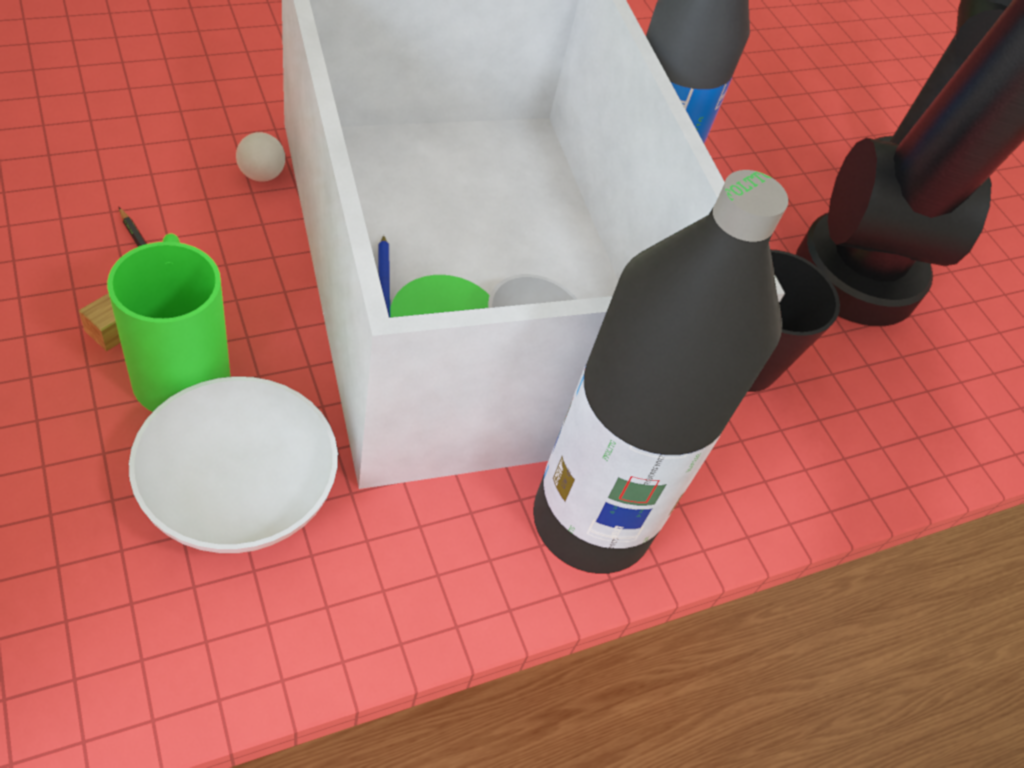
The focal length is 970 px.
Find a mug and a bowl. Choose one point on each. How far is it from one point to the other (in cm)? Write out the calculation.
Mug: at (169, 342), depth: about 61.0 cm
Bowl: at (233, 464), depth: about 65.9 cm
Gap across the image: about 8.5 cm
Depth gap = 65.9 - 61.0 = 4.9 cm
Straight-line distance = sqrt(gap across the image^2 + depth gap^2) = sqrt(8.5^2 + 4.9^2) = 9.8 cm
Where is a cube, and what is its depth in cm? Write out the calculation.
Pixel: (101, 322)
Opposite edges: (93, 302), (107, 350)
Span in pixels = sqrt((107 - 93)^2 + (350 - 302)^2) = 50 px
True span: about 3.5 cm
Depth = focal length * true span / span in pixels = 970 * 3.5 / 50 = 67.9 cm
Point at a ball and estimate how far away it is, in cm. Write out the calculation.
Pixel: (260, 156)
Opposite edges: (236, 157), (284, 157)
Span in pixels = 284 - 236 = 48 px
True span: about 3.8 cm
Depth = focal length * true span / span in pixels = 970 * 3.8 / 48 = 76.8 cm
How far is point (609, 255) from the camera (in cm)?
83.5
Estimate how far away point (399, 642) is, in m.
0.611
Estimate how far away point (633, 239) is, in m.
0.785
